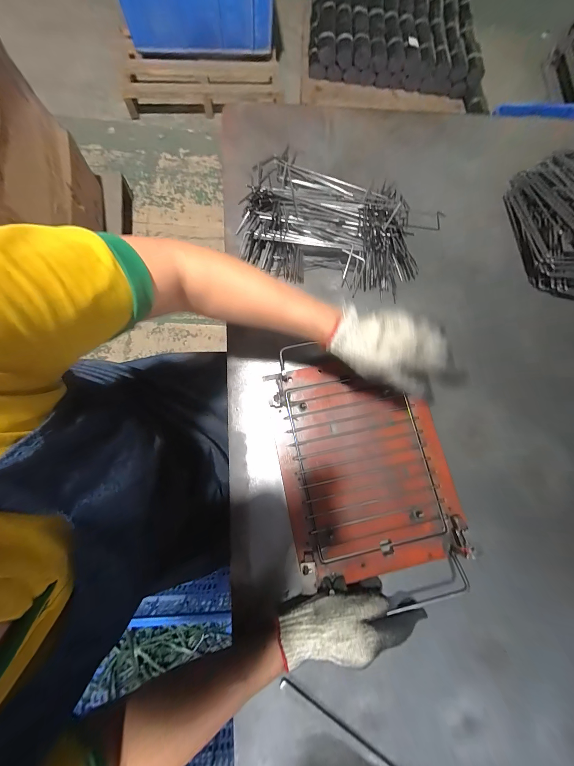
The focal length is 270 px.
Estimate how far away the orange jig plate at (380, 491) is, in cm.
40.2
